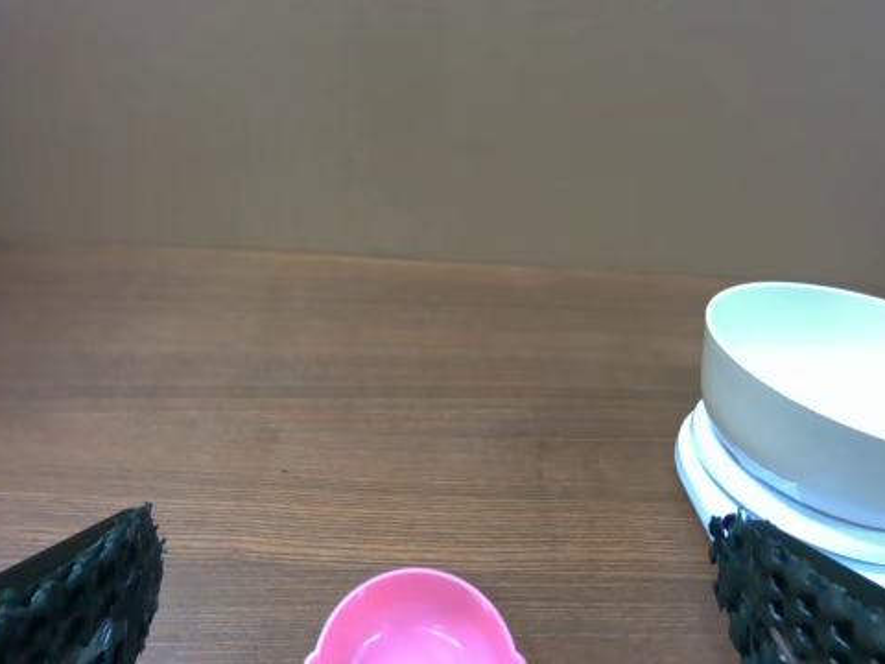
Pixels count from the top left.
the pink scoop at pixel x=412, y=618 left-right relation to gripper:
left
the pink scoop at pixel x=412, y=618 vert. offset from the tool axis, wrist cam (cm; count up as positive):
-13.7
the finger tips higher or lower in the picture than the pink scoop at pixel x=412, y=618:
higher
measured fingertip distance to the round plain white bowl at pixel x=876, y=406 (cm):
37.0
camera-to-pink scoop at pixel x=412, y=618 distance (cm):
24.0
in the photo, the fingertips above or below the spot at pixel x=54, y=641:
above
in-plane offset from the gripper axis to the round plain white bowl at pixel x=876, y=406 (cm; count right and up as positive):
(25.8, -12.6)
